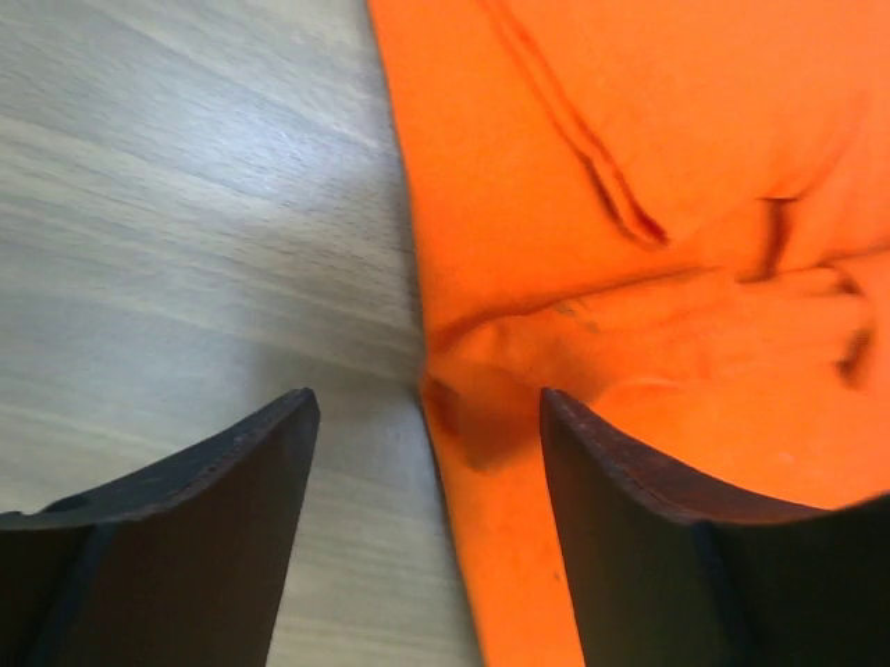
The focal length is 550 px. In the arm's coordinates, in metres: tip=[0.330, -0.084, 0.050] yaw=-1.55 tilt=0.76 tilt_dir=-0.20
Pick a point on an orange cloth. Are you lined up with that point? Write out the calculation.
Orange cloth: pixel (650, 184)
Where the gripper would land if it went straight down: (413, 378)
Error right in the image ~ 0.070 m
Error up in the image ~ 0.061 m
Image right, in the arm's axes = (cos(yaw), sin(yaw)) = (cos(-1.55), sin(-1.55)) = (0.021, -1.000)
Image up, in the arm's axes = (-sin(yaw), cos(yaw)) = (1.000, 0.021)
Move = error right * image right + error up * image up = 0.070 * (0.021, -1.000) + 0.061 * (1.000, 0.021) = (0.062, -0.069) m
Goal = tip + move = (0.330, -0.084) + (0.062, -0.069) = (0.392, -0.153) m
Distance to move = sqrt(0.062**2 + (-0.069)**2) = 0.093 m
Lined up (within 0.02 m)? 0.093 >= 0.02, so no
